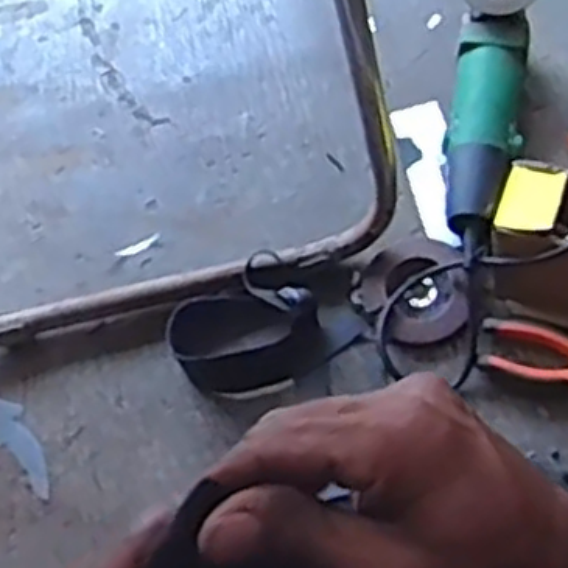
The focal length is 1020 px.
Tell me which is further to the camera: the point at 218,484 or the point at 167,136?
the point at 167,136

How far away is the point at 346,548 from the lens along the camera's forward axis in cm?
31.3

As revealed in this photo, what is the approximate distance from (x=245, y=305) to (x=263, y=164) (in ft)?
0.52

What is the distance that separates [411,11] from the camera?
39.39 inches

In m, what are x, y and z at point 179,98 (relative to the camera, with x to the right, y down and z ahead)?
(-0.100, -0.180, 0.999)

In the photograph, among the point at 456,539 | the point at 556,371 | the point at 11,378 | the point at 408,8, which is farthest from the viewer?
the point at 408,8

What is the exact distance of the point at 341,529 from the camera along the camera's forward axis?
0.32 m

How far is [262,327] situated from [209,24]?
34.7cm

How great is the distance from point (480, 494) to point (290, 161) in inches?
26.41

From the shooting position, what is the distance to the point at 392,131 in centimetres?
94.6

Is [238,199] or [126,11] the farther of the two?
[126,11]

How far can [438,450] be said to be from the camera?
308 mm

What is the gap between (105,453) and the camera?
86.6 cm

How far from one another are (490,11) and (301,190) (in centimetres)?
23.7

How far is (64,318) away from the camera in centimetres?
89.8

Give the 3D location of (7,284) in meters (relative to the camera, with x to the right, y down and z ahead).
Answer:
(-0.245, -0.001, 0.942)

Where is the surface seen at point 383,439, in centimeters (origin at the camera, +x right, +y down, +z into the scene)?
(3.0, 4.7, 31.1)

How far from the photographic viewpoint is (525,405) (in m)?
0.82

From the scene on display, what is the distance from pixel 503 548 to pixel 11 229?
74.3 centimetres

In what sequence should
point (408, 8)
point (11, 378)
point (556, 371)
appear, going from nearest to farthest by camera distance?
point (556, 371), point (11, 378), point (408, 8)

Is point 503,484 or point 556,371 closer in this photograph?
point 503,484

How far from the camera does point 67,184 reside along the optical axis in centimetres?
97.8

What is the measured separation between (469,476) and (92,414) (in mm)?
615
